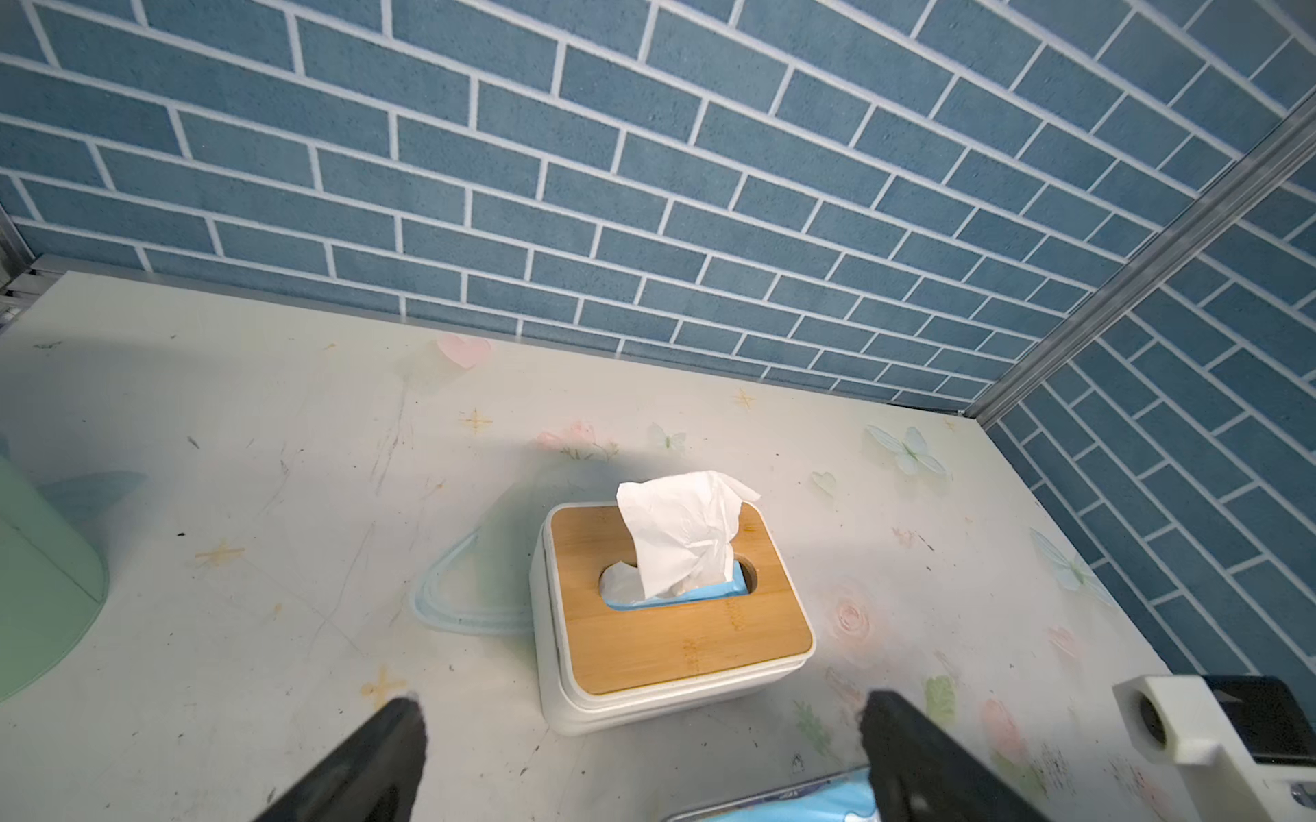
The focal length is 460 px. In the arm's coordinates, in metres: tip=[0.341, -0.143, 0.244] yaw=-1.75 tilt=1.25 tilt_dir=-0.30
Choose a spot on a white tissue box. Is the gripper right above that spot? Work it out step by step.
White tissue box: at (646, 663)
Going straight down, the gripper lands: below the picture
Offset right in the picture ≈ 0.061 m
Offset up in the picture ≈ 0.067 m
Picture right, in the arm's axes = (cos(yaw), sin(yaw)) = (cos(-1.75), sin(-1.75)) = (-0.178, -0.984)
Picture up, in the arm's axes = (-sin(yaw), cos(yaw)) = (0.984, -0.178)
Move = offset right × picture right + offset up × picture up = 0.061 × (-0.178, -0.984) + 0.067 × (0.984, -0.178) = (0.055, -0.072) m
New position = tip + move = (0.341, -0.143) + (0.055, -0.072) = (0.396, -0.215) m
Distance to move = √(0.055² + (-0.072)²) = 0.091 m
Lined up (within 0.02 m)? 0.091 ≥ 0.02, so no
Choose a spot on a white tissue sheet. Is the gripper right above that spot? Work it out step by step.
White tissue sheet: at (678, 512)
Going straight down, the gripper lands: below the picture
Offset right in the picture ≈ 0.056 m
Offset up in the picture ≈ 0.120 m
Picture right, in the arm's axes = (cos(yaw), sin(yaw)) = (cos(-1.75), sin(-1.75)) = (-0.178, -0.984)
Picture up, in the arm's axes = (-sin(yaw), cos(yaw)) = (0.984, -0.178)
Move = offset right × picture right + offset up × picture up = 0.056 × (-0.178, -0.984) + 0.120 × (0.984, -0.178) = (0.108, -0.076) m
New position = tip + move = (0.341, -0.143) + (0.108, -0.076) = (0.449, -0.219) m
Distance to move = √(0.108² + (-0.076)²) = 0.132 m
Lined up (within 0.02 m)? 0.132 ≥ 0.02, so no
